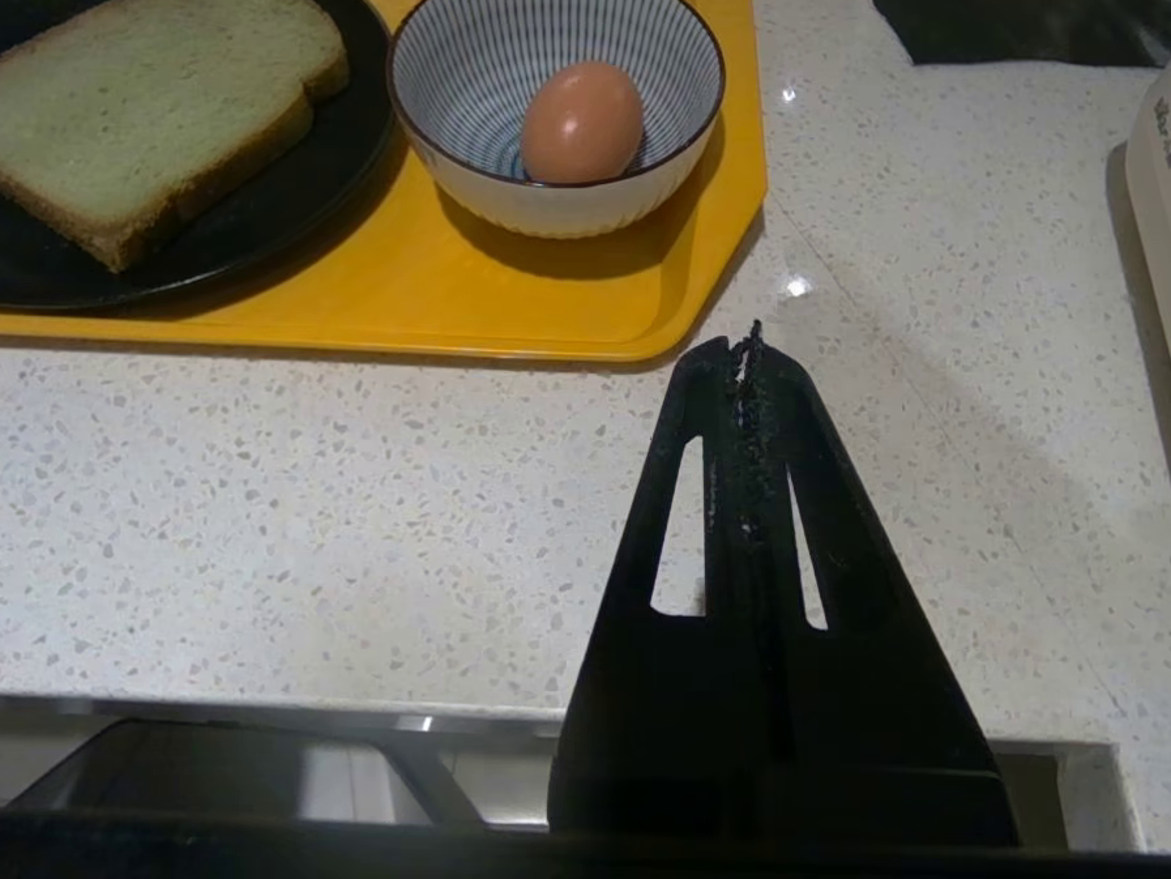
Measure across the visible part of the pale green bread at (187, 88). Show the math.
Physical span: about 13.6 cm
Edges: (4, 195), (324, 10)
Span in the image = sqrt((324 - 4)^2 + (195 - 10)^2) = 370 px
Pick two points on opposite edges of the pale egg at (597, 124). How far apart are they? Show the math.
Physical span: about 4.3 cm
Edges: (524, 124), (642, 124)
Span in the image = 642 - 524 = 118 px
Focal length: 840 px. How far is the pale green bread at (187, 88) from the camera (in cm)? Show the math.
Depth = focal length * physical span / span in the image = 840 * 13.6 / 370 = 30.9 cm
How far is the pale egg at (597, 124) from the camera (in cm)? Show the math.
Depth = focal length * physical span / span in the image = 840 * 4.3 / 118 = 30.6 cm
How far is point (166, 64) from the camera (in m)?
0.321
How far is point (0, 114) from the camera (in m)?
0.303
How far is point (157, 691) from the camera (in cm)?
24.1
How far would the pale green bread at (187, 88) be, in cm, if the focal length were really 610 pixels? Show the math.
Depth = focal length * physical span / span in the image = 610 * 13.6 / 370 = 22.4 cm
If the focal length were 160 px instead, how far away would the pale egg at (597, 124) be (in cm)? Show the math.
Depth = focal length * physical span / span in the image = 160 * 4.3 / 118 = 5.8 cm
